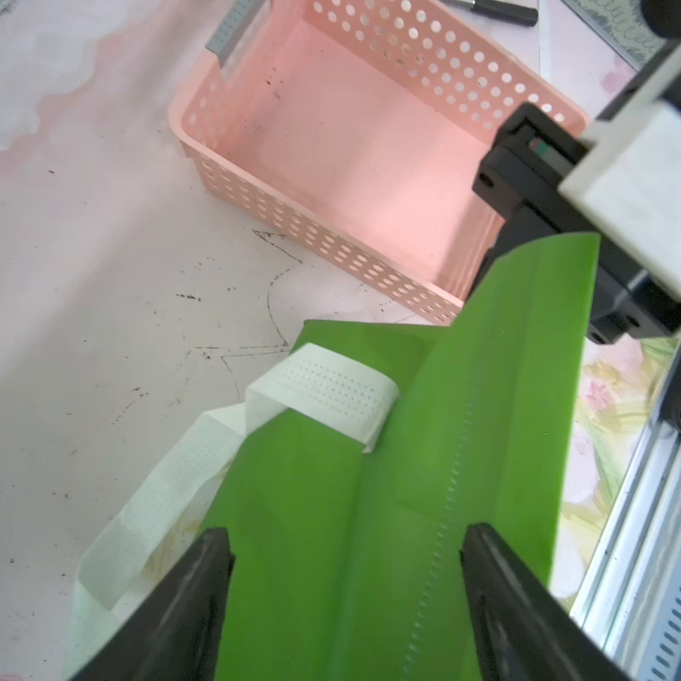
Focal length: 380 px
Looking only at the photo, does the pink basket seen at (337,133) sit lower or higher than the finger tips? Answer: higher
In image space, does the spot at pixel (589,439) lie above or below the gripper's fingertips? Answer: above
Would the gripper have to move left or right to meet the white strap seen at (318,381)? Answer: left
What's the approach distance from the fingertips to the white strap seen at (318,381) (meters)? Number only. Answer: 0.061
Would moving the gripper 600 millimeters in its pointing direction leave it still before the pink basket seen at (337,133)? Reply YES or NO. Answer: NO
